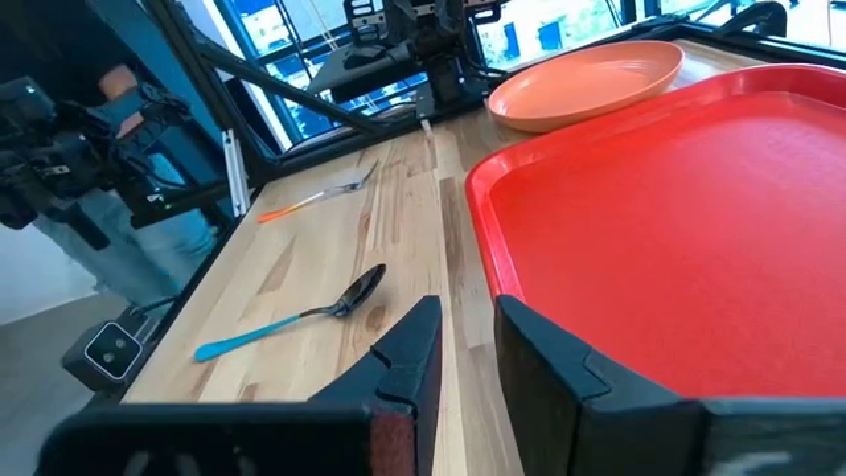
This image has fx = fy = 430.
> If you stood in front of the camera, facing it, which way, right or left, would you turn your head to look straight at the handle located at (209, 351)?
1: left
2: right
2
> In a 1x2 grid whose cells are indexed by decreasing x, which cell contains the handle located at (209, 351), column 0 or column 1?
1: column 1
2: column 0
1
